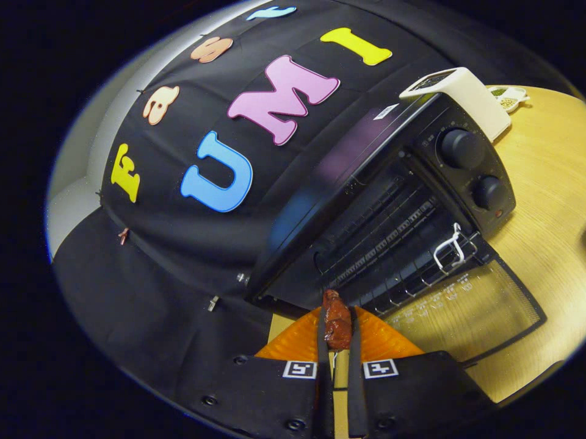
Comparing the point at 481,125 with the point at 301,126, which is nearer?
the point at 481,125

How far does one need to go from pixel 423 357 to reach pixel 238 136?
0.80 metres

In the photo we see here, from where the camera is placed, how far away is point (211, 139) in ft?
2.28

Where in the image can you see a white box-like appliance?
(470, 97)

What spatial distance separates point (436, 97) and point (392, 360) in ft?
0.62

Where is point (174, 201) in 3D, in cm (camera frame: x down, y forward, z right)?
(-10.3, 84.4, -58.5)

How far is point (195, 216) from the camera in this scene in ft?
2.82

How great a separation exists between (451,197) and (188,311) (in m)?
1.20

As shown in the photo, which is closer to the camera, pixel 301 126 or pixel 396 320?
pixel 396 320

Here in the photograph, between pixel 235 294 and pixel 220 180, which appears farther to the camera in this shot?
pixel 235 294

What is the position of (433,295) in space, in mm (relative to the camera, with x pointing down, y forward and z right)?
(111, 187, 171)

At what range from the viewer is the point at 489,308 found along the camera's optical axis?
0.10m

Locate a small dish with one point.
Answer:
(509, 97)

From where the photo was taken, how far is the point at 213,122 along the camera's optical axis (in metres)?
0.66

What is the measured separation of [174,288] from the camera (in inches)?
37.11

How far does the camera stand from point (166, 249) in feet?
3.21

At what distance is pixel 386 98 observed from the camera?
0.52 m

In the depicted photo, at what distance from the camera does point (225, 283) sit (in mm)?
976

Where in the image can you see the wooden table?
(556, 183)

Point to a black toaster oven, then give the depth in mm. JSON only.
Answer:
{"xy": [367, 183], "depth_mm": 141}

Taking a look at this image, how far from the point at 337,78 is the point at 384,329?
779 mm
